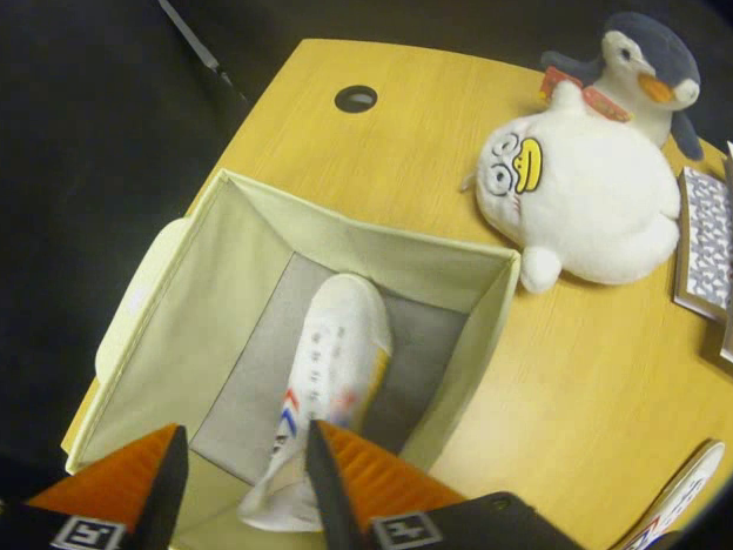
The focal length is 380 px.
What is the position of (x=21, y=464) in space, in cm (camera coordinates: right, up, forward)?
(-91.0, -65.2, 62.8)

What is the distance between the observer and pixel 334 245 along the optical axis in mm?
299

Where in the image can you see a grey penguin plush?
(643, 72)

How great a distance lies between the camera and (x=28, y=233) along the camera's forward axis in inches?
20.83

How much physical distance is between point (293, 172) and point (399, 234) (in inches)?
11.57

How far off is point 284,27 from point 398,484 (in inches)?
31.08

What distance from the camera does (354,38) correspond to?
56.4 cm

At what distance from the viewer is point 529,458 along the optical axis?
0.30 metres

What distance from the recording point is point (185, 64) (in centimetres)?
66.7

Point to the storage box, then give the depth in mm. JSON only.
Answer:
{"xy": [236, 308], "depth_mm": 334}

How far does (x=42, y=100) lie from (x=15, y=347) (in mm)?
623

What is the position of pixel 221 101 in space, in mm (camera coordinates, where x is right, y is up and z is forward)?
(-328, 500, 817)

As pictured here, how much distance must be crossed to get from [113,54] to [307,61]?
38.9 cm

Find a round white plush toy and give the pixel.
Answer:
(583, 201)

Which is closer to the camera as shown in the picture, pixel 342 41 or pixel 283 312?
pixel 283 312

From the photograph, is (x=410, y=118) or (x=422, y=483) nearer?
(x=422, y=483)

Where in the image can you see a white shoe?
[324,380]

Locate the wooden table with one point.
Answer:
[577, 380]

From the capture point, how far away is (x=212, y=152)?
869mm

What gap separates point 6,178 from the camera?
1.448 ft

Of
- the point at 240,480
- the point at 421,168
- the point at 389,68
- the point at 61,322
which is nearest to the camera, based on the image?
the point at 240,480

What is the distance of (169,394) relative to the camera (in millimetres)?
270
